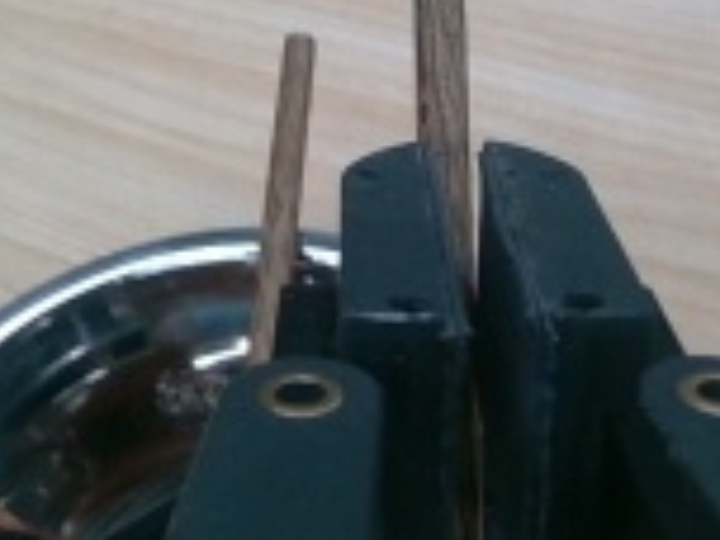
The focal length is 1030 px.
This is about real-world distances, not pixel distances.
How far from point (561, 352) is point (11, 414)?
144 mm

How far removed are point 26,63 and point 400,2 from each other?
0.12 m

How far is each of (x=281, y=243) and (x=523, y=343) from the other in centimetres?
11.4

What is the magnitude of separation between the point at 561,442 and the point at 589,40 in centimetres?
23.8

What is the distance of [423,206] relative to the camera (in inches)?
3.72

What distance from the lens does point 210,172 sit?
28.2cm

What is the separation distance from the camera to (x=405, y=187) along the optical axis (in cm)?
9.7

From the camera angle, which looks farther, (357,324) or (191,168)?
(191,168)

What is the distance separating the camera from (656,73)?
0.29 metres

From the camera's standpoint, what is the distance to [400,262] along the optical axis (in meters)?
0.09

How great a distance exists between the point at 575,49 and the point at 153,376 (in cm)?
16.1

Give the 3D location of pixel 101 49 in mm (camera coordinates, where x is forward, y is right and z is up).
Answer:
(318, -81, 69)

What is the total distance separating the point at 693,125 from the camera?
273 mm

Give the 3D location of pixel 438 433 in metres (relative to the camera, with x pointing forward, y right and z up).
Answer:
(0.082, 0.006, -0.013)

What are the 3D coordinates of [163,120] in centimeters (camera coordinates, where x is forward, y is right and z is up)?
(29.5, -5.7, 4.4)

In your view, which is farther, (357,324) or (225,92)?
(225,92)

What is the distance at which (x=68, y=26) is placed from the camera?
327 millimetres

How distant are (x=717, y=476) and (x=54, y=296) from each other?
0.16 meters

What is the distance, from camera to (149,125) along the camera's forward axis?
29.5 centimetres

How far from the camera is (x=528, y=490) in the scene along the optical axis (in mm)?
82
